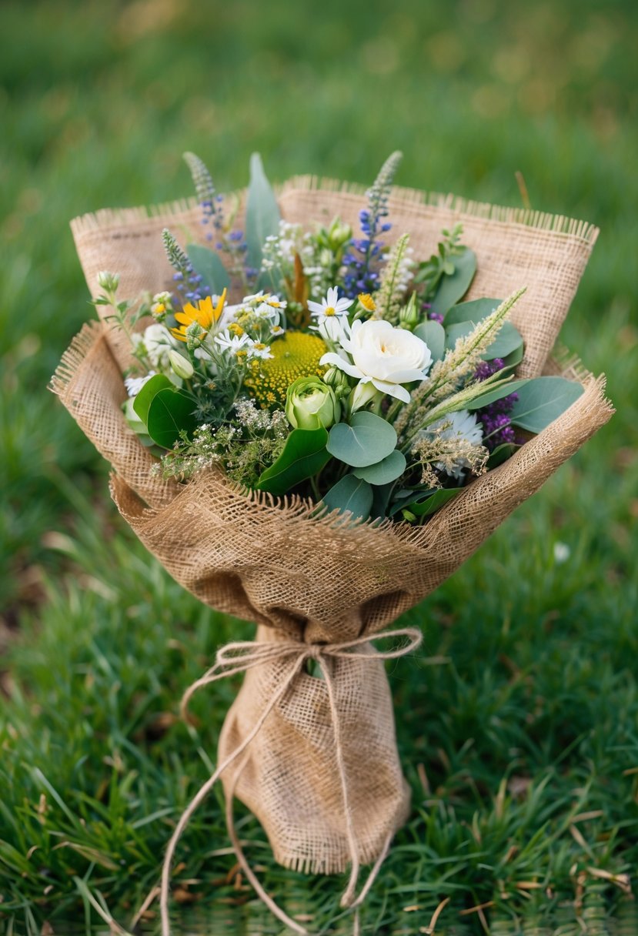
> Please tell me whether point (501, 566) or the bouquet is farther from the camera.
point (501, 566)
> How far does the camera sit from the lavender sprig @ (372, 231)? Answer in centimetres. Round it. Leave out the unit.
78
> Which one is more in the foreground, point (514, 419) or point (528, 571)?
point (514, 419)
